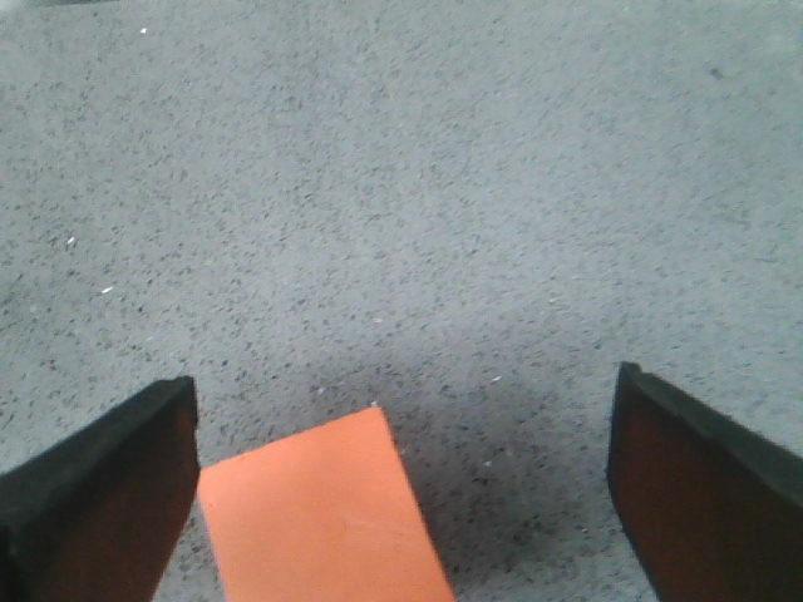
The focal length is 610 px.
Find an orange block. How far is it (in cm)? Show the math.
Pixel: (314, 517)
Edges: (221, 572), (416, 503)
Apparent size = sqrt((416 - 221)^2 + (572 - 503)^2) = 207 px
Actual size: about 5.7 cm
Depth = focal length * actual size / apparent size = 610 * 5.7 / 207 = 16.8 cm
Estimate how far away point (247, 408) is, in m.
0.255
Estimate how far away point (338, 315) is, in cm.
28.1
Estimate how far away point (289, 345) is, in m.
0.271
